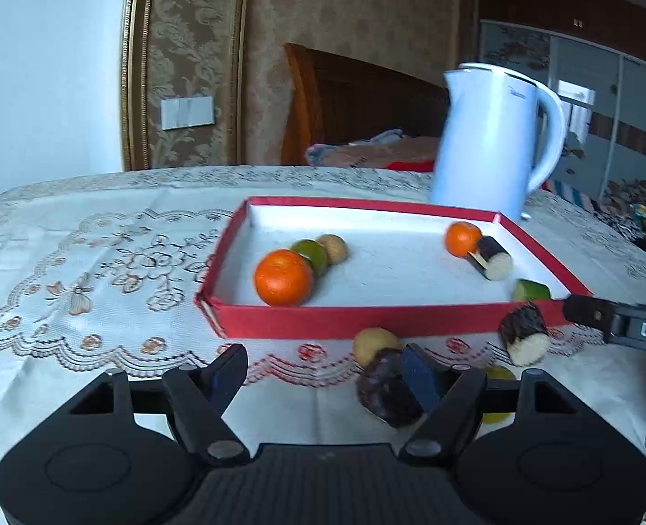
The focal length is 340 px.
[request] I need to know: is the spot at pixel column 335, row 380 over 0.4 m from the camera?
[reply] No.
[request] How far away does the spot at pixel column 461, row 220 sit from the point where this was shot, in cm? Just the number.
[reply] 39.5
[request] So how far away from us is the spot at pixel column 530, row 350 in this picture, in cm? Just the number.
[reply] 20.1
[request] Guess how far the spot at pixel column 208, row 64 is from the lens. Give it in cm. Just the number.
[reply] 87.4
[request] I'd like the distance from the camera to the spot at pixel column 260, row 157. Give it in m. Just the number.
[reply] 1.240
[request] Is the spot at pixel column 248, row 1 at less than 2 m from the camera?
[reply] Yes.
